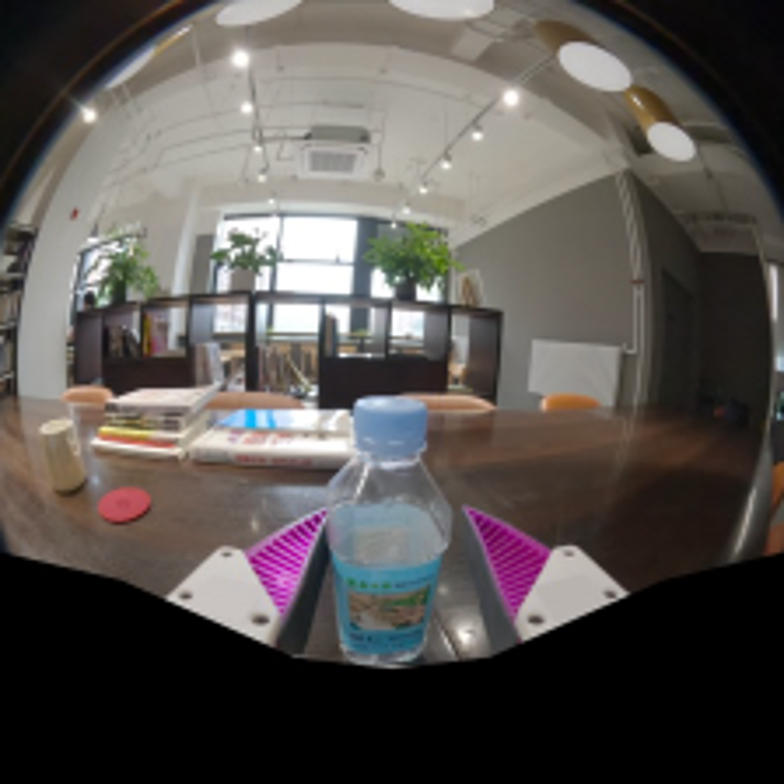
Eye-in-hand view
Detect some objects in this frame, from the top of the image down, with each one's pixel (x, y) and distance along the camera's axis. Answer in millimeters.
1. white air conditioner: [327, 152]; 2615 mm
2. green potted plant: [421, 257]; 1729 mm
3. green potted plant: [243, 257]; 1594 mm
4. white board: [589, 369]; 2852 mm
5. book: [187, 397]; 527 mm
6. orange chair: [568, 400]; 1144 mm
7. orange chair: [225, 400]; 822 mm
8. orange chair: [442, 404]; 986 mm
9. book: [292, 421]; 579 mm
10. book: [218, 442]; 437 mm

